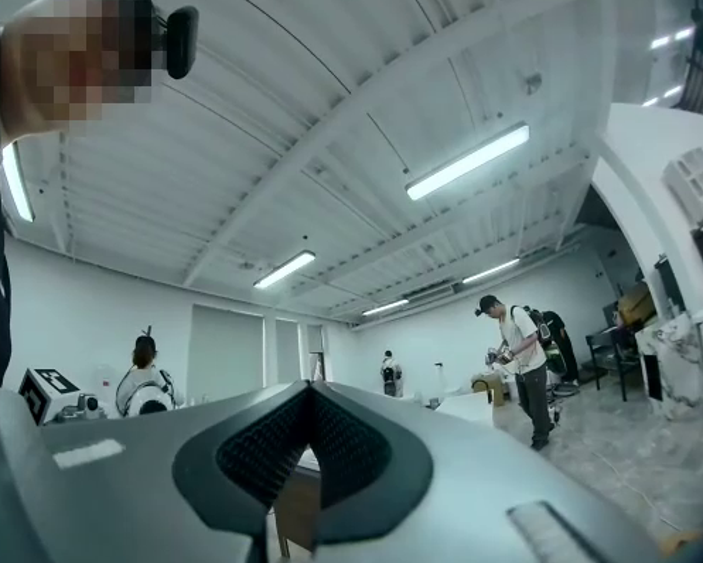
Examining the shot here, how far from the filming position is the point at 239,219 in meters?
1.872

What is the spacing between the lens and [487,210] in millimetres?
2401

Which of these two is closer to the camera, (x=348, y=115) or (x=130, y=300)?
(x=348, y=115)

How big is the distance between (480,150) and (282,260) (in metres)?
2.715

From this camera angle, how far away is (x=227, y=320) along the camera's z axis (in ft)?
11.560

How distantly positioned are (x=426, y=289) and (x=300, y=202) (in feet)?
12.522

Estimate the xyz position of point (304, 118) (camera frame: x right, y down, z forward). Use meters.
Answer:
(-0.302, -1.201, 1.309)

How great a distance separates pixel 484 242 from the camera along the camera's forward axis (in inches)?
142.26

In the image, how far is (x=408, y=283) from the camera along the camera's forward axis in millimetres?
4632

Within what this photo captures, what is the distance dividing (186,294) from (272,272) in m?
1.800

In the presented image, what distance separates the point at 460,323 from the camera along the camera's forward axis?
16.229ft

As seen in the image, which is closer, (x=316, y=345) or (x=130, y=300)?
(x=130, y=300)

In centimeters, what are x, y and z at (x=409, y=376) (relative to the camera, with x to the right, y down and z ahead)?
(152.4, 242.0, 523.3)

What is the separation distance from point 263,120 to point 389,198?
4.893ft

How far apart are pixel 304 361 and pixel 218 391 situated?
2121 millimetres

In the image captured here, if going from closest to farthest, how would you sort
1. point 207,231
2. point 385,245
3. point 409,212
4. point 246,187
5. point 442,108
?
point 442,108
point 246,187
point 207,231
point 409,212
point 385,245

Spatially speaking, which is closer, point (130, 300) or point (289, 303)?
point (130, 300)

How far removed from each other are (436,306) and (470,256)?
1.673 meters

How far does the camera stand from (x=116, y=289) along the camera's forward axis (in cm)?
199.5

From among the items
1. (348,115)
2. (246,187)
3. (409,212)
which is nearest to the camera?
(348,115)

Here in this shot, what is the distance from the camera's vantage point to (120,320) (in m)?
1.949

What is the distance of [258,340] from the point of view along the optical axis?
396.2 cm

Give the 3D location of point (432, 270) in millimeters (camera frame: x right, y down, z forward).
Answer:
(1661, -213, 4359)
